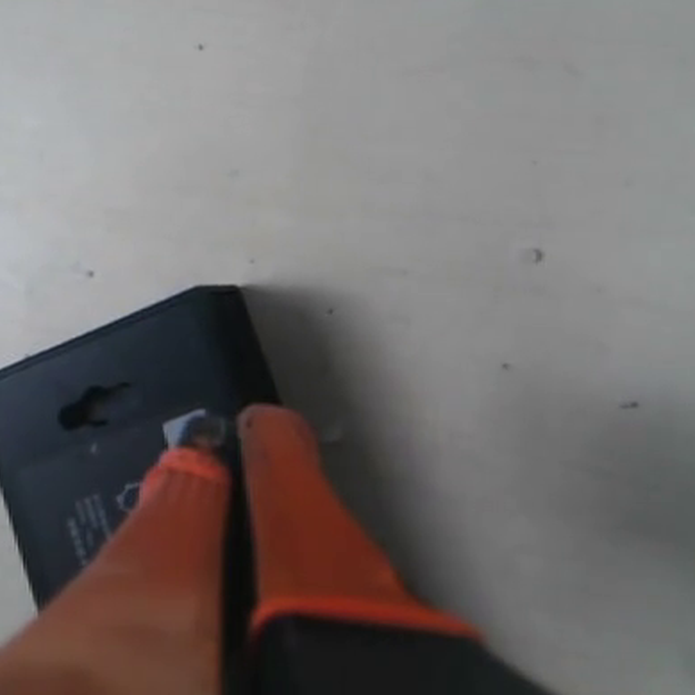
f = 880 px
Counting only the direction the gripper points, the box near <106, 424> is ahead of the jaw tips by 3.9 cm.
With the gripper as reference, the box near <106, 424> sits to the left.
